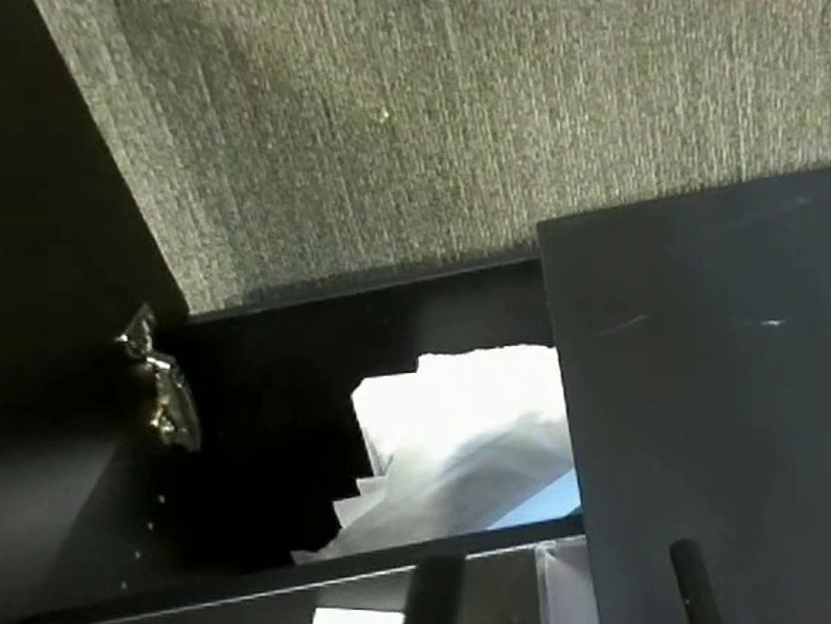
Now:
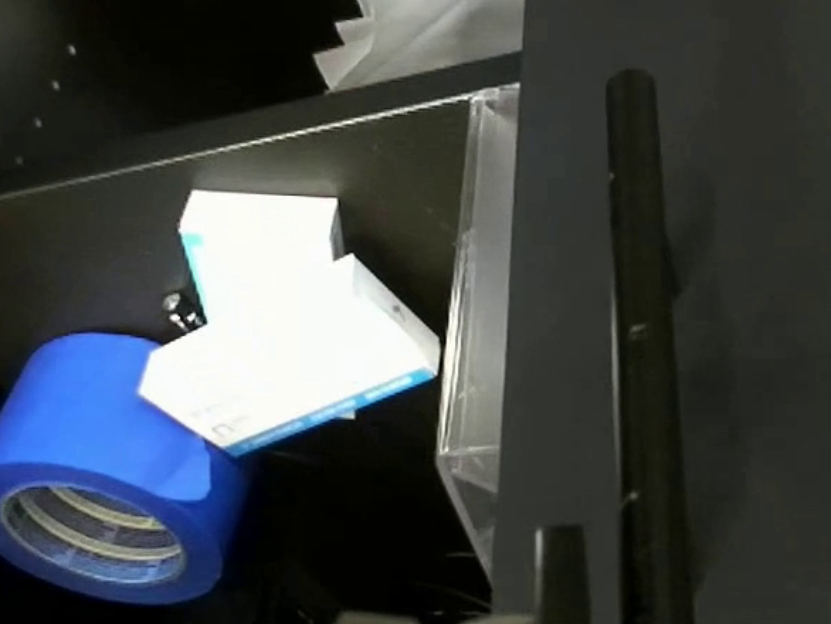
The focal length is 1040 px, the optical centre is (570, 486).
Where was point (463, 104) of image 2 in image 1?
[528, 550]
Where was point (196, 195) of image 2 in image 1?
[320, 611]
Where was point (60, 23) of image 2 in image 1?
[157, 480]
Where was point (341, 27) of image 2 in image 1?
[359, 483]
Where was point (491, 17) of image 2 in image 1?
[483, 478]
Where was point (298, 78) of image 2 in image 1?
[316, 519]
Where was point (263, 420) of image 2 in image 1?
out of view
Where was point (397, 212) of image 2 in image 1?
out of view
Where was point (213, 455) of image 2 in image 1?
out of view
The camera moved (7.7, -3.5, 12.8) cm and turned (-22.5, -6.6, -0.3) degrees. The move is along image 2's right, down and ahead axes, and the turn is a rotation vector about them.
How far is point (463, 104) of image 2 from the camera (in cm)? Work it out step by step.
Match in image 1: (528, 550)
Lens distortion: small
Without the rotation = (528, 550) rotated by (22.5, 6.6, 0.3) degrees = (651, 128)
Shift in x = 651 - 463 = 188 px
Pixels from centre = 651 - 570 = 81 px
Depth = (focal length * move right - pixels from centre * move ahead) / shift = (1040 * 7.7 - 81 * 12.8) / 188 = (8008 - 1036.8) / 188 = 6971.2 / 188 = 37.1 cm
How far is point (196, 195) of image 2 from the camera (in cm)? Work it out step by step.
Match in image 1: (320, 611)
Lens distortion: small
Without the rotation = (320, 611) rotated by (22.5, 6.6, 0.3) degrees = (440, 195)
Shift in x = 440 - 196 = 244 px
Pixels from centre = 440 - 570 = -130 px
Depth = (focal length * move right - pixels from centre * move ahead) / shift = (1040 * 7.7 - (-130) * 12.8) / 244 = (8008 - (-1664)) / 244 = 9672 / 244 = 39.6 cm
